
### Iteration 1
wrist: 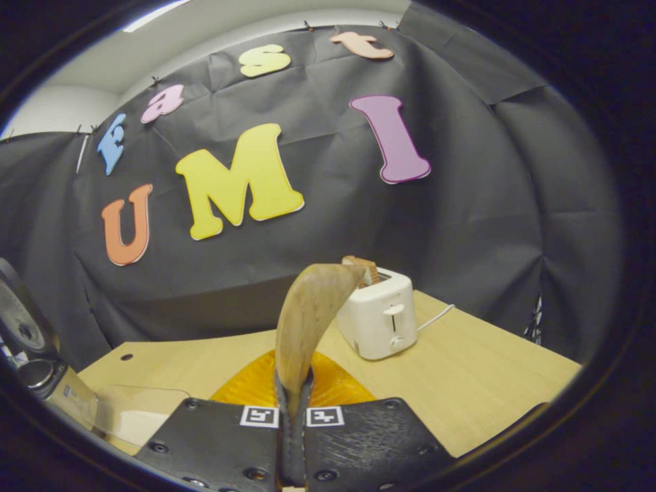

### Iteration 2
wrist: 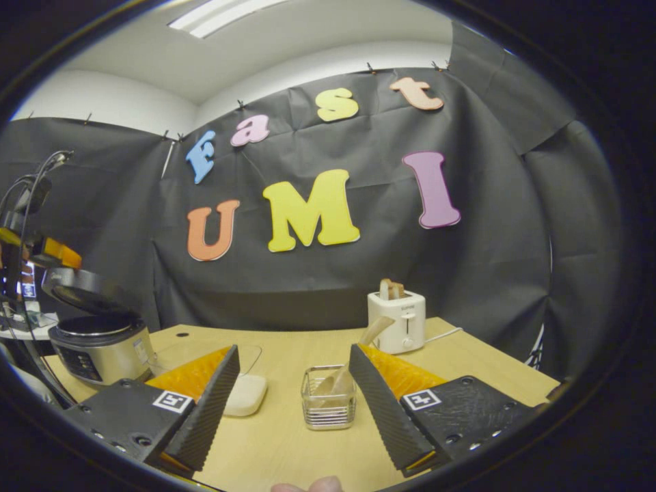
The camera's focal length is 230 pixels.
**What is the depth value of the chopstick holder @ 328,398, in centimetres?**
23.9 cm

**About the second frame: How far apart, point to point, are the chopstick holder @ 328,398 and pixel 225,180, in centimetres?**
109.9 cm

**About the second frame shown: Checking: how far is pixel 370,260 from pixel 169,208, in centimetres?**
109.7 cm

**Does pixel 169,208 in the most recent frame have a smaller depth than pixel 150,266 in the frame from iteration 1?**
nope

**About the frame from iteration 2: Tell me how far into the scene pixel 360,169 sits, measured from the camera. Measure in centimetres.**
78.2 cm

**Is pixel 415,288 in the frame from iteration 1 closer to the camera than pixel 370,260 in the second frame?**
yep

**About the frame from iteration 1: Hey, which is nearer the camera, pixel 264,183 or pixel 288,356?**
pixel 288,356

